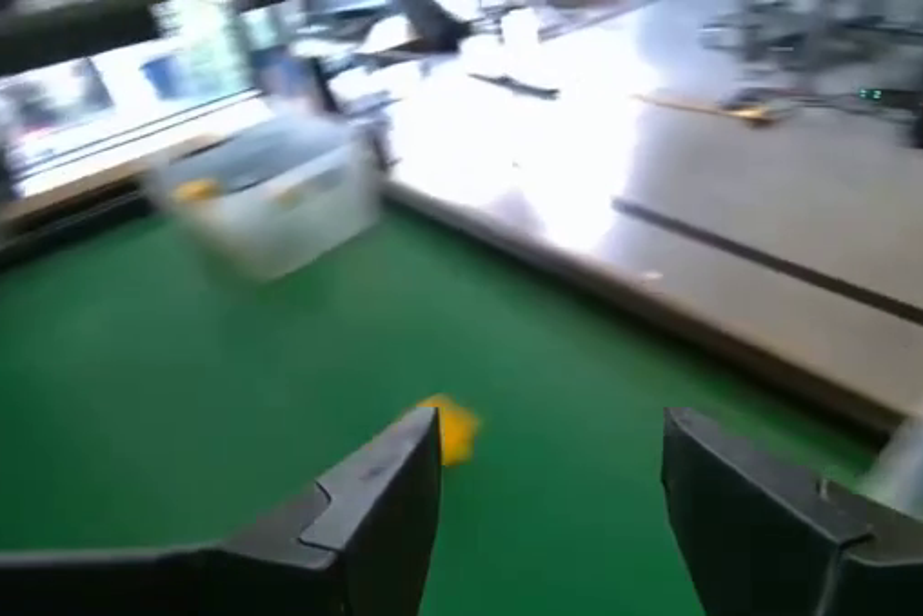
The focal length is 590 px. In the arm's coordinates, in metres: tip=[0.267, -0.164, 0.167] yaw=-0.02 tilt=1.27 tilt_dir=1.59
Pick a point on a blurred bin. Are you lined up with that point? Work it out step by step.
Blurred bin: pixel (300, 229)
Going straight down, the gripper lands: below the image
Offset right in the image ≈ -0.197 m
Offset up in the image ≈ 0.357 m
Image right, in the arm's axes = (cos(yaw), sin(yaw)) = (cos(-0.02), sin(-0.02)) = (1.000, -0.020)
Image up, in the arm's axes = (-sin(yaw), cos(yaw)) = (0.020, 1.000)
Move = offset right × image right + offset up × image up = -0.197 × (1.000, -0.020) + 0.357 × (0.020, 1.000) = (-0.190, 0.361) m
Goal = tip + move = (0.267, -0.164) + (-0.190, 0.361) = (0.077, 0.197) m
Distance to move = √((-0.190)² + 0.361²) = 0.408 m
Lined up (within 0.02 m)? 0.408 ≥ 0.02, so no
